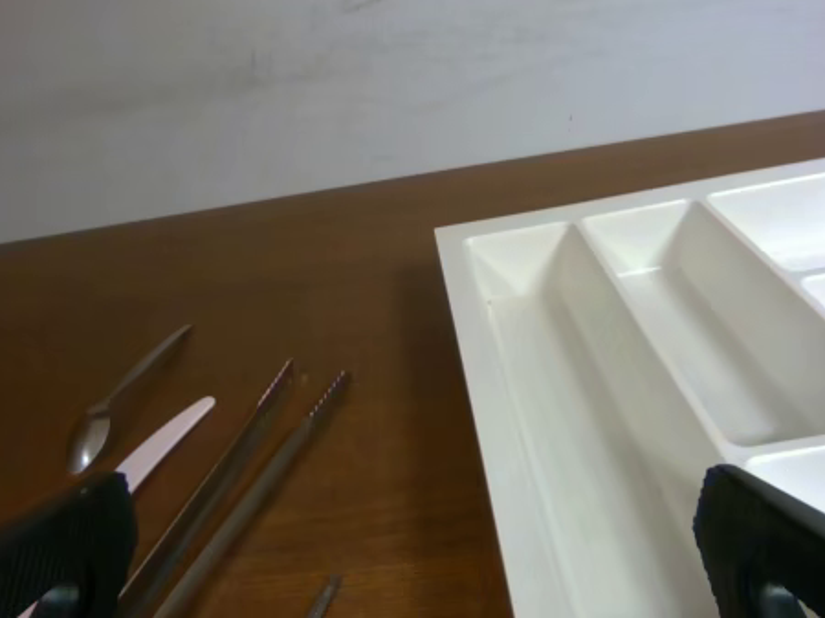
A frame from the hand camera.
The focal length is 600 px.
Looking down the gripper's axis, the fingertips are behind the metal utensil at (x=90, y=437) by 21.0 centimeters.
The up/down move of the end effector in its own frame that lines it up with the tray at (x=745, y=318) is 9.7 centimeters down.
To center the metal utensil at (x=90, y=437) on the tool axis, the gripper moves 19.9 centimeters left and 16.5 centimeters down.
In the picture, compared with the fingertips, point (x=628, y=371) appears higher.
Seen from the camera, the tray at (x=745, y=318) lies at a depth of 34.9 centimeters.
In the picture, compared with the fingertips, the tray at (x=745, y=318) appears higher.
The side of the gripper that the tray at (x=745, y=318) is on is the right.
